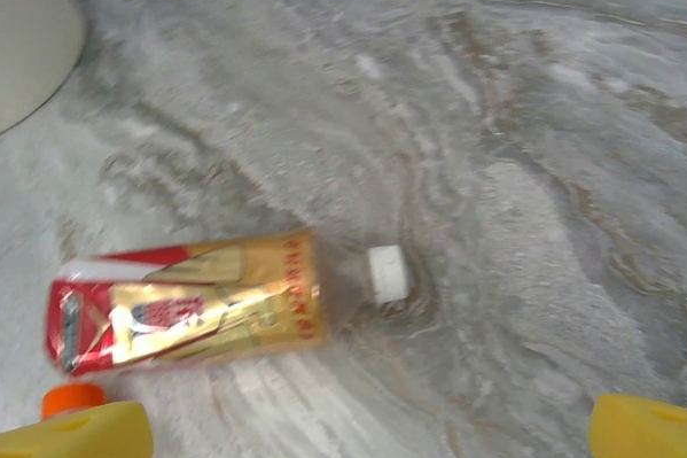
Looking from the camera, should the label 'the bottle at (270,294) is on the left of the white cap at (390,277)' be rejected?

No.

Compared with the white cap at (390,277), which side edge of the frame is the bottle at (270,294) farther from, left or right?

Right.

